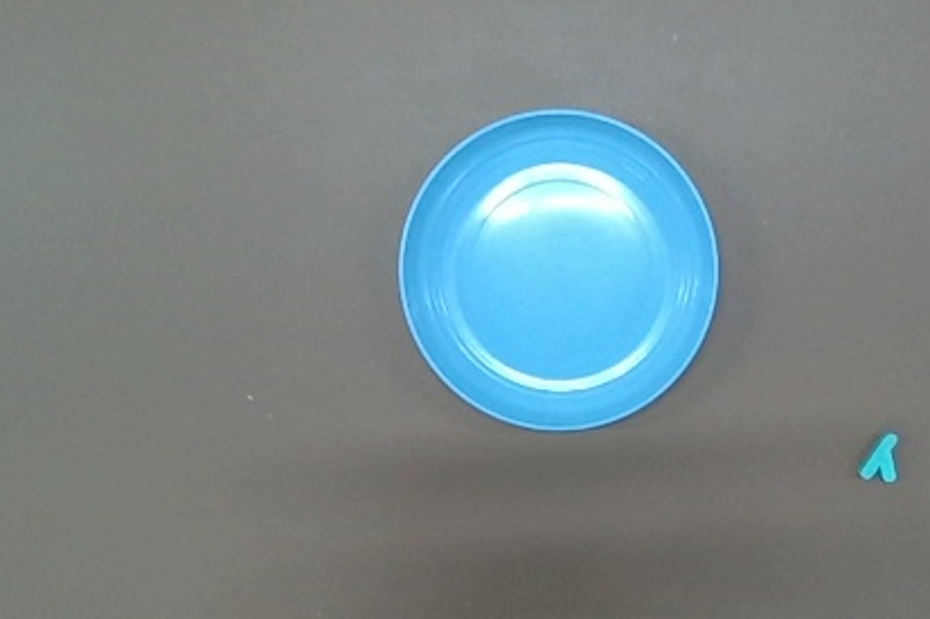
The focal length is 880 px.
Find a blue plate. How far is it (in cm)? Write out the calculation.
Pixel: (557, 248)
Endpoints: (399, 270), (717, 270)
Size in the image = 717 - 399 = 318 px
Actual size ≈ 19.7 cm
Depth = focal length × actual size / size in the image = 880 × 19.7 / 318 = 54.5 cm
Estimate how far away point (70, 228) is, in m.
0.565
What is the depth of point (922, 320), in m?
0.563
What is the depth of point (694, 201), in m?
0.532
